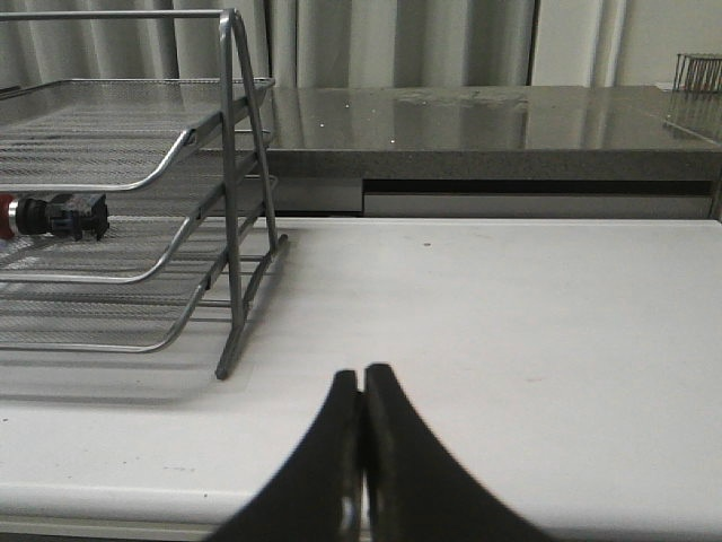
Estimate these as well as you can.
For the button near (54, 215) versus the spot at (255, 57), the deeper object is the spot at (255, 57).
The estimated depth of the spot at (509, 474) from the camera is 34.8 cm.
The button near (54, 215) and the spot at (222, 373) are 17.6 cm apart.
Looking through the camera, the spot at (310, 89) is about 120.4 cm away.
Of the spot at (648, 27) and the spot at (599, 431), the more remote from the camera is the spot at (648, 27).
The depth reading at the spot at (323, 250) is 65.9 cm.
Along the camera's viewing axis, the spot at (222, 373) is 43.3 cm out.
